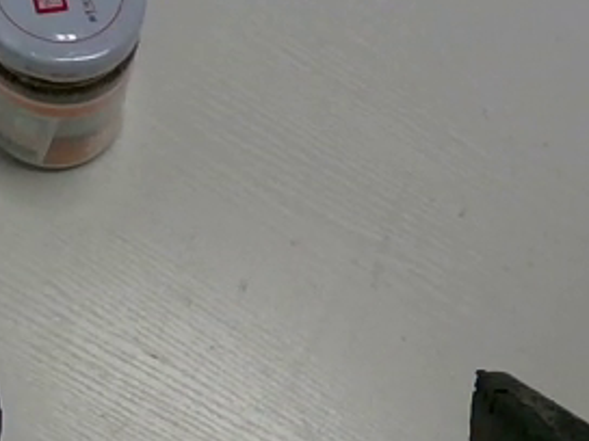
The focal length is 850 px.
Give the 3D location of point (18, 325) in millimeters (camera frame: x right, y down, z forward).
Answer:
(-115, 44, 348)

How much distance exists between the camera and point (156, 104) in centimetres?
40.0

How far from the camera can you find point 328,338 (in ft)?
1.269

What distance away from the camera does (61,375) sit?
347mm

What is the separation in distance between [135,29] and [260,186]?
11.8 cm

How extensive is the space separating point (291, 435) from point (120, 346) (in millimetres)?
84

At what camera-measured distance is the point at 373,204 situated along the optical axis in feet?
1.365

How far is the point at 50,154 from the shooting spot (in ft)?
1.168

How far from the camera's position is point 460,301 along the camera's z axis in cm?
41.3

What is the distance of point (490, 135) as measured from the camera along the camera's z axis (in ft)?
1.476

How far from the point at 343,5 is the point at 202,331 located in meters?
0.189

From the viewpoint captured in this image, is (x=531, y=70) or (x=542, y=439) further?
(x=531, y=70)

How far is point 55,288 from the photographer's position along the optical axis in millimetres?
358

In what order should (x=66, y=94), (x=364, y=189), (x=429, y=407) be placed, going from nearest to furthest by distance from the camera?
(x=66, y=94) → (x=429, y=407) → (x=364, y=189)

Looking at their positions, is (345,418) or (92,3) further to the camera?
(345,418)

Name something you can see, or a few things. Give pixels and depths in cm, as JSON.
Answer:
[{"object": "white-lidded jar", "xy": [55, 35], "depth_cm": 29.2}]

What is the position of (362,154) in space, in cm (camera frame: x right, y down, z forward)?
(3.3, -3.2, 42.4)

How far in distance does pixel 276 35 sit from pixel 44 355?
0.194m
